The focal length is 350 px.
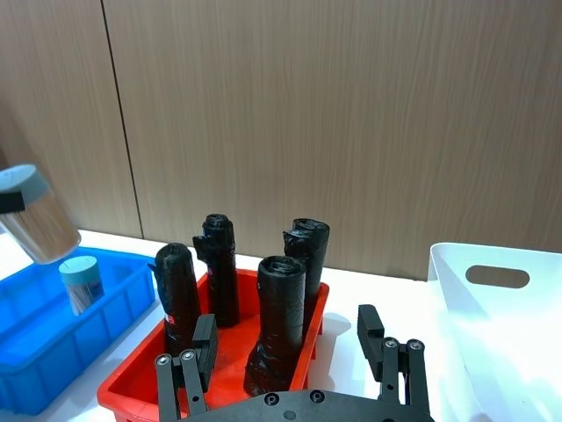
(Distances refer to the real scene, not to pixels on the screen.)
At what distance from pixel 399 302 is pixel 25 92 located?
0.83m

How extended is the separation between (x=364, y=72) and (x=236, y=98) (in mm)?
213

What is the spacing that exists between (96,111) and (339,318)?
0.60 meters

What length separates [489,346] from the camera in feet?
1.46

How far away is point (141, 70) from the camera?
62.1 centimetres

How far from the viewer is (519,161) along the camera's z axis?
48.4 cm

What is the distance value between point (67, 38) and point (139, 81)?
164mm

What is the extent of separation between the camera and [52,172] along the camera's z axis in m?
0.77

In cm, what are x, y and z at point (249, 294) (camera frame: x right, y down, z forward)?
(-4.4, 12.2, 50.3)

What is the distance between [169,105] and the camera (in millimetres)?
628

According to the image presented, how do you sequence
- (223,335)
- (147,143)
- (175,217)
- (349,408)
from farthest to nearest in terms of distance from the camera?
(175,217)
(147,143)
(223,335)
(349,408)

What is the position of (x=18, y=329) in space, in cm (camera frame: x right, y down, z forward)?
(-37.3, 16.8, 48.8)

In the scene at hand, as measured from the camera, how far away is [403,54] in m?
0.48

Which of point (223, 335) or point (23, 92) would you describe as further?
point (23, 92)

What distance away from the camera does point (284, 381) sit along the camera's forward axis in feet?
1.16

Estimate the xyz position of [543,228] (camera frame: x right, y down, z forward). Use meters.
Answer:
(0.388, 0.025, 0.505)

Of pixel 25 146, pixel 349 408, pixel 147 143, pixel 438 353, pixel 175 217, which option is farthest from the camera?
pixel 25 146

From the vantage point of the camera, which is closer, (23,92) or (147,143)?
(147,143)

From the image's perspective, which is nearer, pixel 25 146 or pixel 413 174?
pixel 413 174

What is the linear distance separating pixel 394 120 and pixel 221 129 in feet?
0.96

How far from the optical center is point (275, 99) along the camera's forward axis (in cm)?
56.5

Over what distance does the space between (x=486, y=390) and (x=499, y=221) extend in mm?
250

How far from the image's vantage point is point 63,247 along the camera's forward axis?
32.1cm
